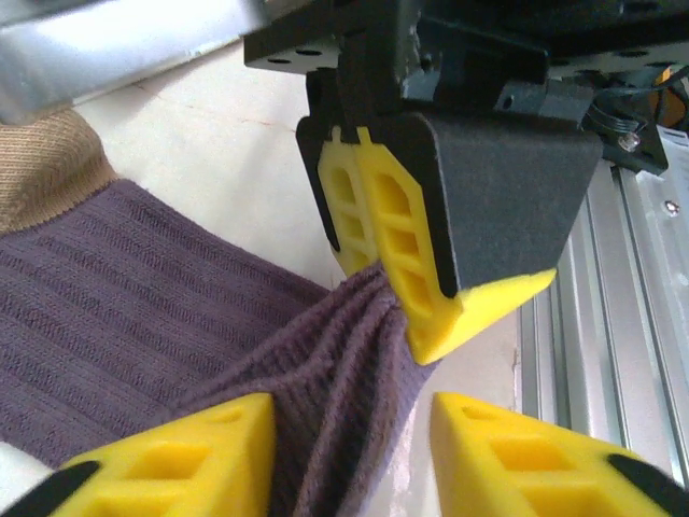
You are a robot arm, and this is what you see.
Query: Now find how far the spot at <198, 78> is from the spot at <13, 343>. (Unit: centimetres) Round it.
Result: 14 cm
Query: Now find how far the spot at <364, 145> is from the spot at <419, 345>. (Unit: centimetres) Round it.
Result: 5 cm
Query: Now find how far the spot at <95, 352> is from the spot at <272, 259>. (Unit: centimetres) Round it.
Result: 7 cm
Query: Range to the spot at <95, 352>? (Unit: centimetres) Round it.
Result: 13 cm
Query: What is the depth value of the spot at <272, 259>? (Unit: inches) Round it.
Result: 7 in
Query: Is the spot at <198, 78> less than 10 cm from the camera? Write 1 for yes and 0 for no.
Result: 0
